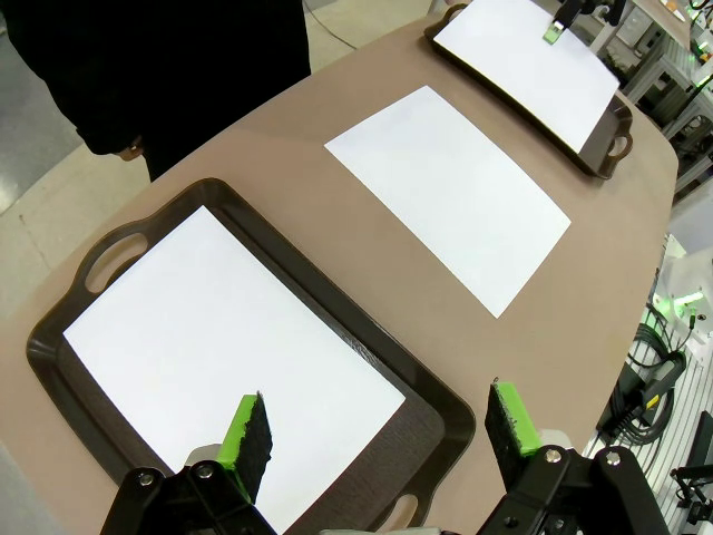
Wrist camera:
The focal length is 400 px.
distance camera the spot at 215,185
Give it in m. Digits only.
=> 0.406
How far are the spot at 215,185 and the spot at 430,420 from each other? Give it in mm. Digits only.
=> 331
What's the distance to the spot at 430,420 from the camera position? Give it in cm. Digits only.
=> 38.2
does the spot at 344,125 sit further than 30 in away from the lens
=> no
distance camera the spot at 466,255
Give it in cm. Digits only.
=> 46.6
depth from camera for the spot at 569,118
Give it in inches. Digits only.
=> 22.4
